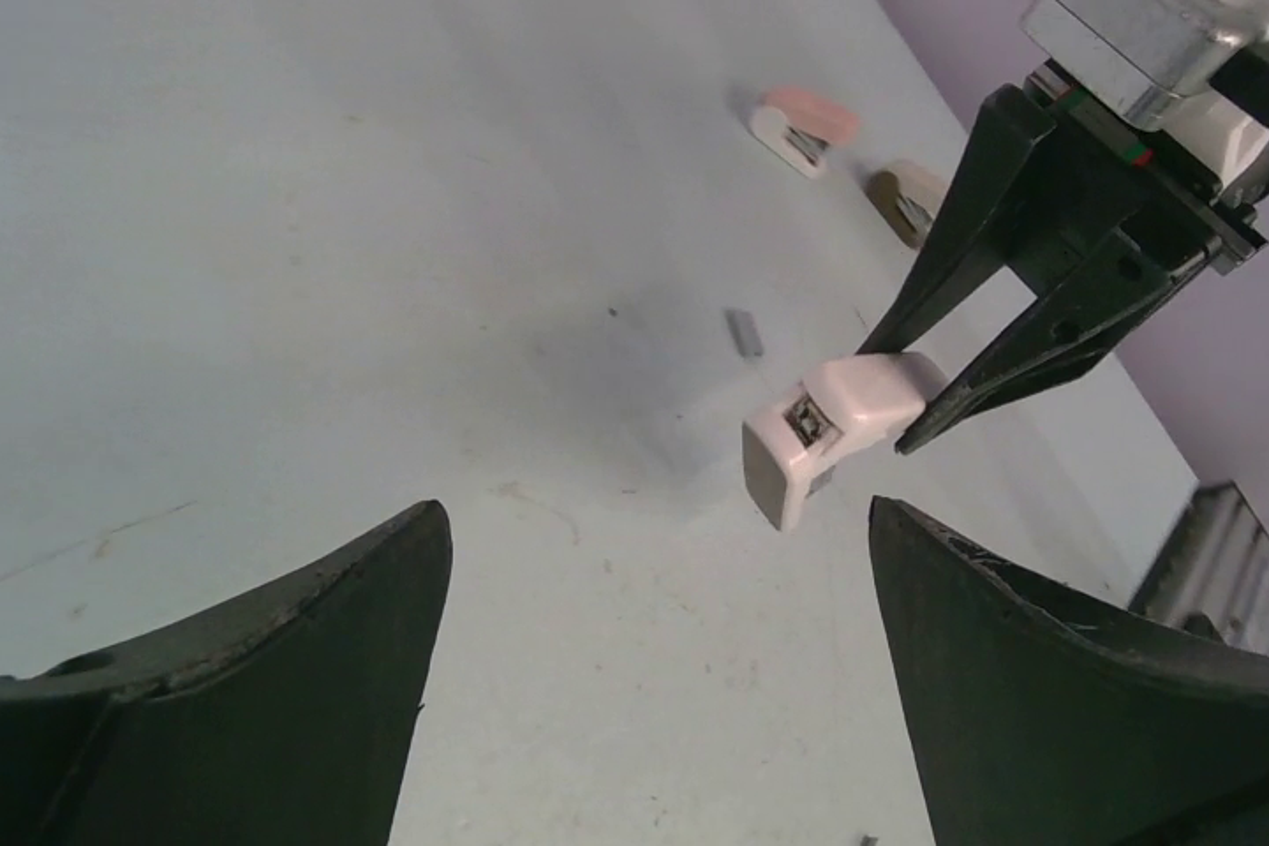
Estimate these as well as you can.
(1) Tell me how far into the scene the pink stapler at (804, 124) sits, measured from the camera. [millimeters]
Solution: 503 mm
(2) narrower than 29 mm, the pink stapler at (804, 124)? Write 1 for yes and 0 for no.
Solution: 0
